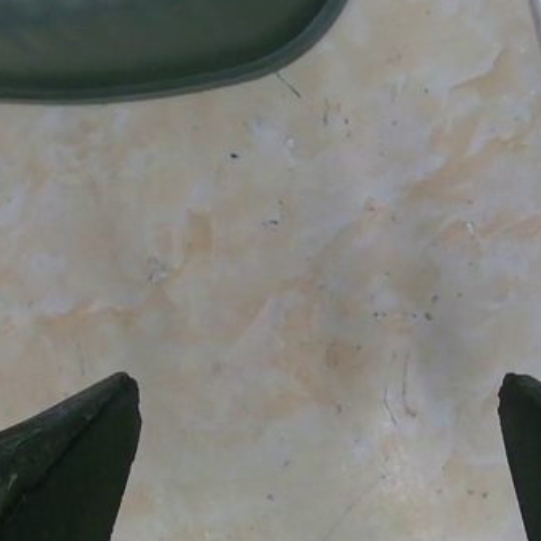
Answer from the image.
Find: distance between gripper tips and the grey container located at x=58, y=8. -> 18.6 centimeters away.
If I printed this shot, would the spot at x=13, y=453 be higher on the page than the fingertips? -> No.
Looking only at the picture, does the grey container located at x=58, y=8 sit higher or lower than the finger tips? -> In the picture, the grey container located at x=58, y=8 appears higher than the finger tips.
